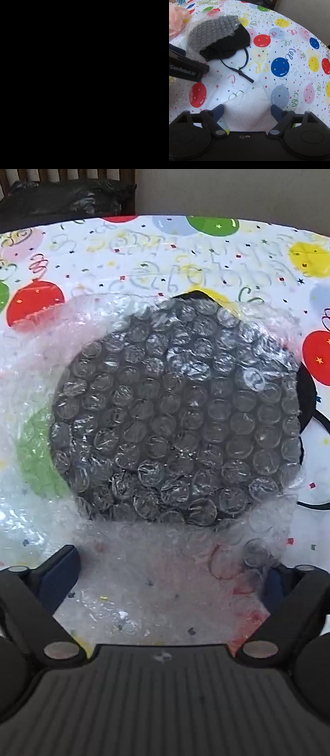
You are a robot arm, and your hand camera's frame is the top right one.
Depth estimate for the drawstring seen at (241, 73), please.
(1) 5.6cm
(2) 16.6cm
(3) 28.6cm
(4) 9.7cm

2

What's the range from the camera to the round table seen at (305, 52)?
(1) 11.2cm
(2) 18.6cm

2

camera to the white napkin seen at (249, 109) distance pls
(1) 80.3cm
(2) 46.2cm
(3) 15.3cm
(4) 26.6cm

3

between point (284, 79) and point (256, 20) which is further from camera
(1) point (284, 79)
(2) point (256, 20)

2

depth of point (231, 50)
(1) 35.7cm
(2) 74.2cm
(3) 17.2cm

3

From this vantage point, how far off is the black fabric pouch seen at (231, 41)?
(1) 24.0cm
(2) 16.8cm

2

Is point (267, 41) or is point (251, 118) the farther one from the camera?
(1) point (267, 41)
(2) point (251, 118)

1

